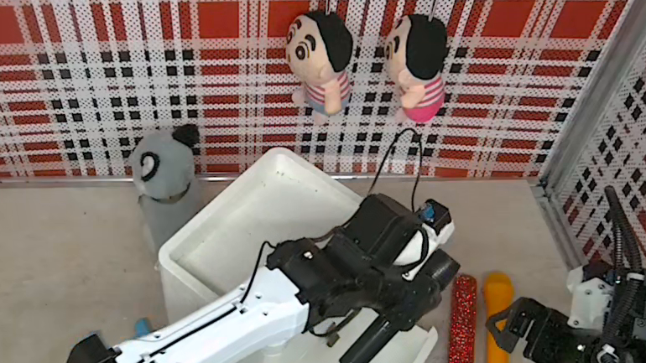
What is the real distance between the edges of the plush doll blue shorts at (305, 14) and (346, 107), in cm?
16.0
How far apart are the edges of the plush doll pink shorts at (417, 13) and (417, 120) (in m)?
0.165
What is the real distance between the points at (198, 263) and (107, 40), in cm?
47.1
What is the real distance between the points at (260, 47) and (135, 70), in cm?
22.7
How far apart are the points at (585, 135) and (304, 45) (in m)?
0.590
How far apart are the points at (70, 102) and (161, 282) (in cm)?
51.8
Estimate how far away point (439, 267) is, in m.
0.773
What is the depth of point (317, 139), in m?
1.244
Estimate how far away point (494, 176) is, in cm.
127.3
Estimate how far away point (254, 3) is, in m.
0.992
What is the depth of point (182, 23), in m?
1.018
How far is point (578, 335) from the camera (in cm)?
68.5
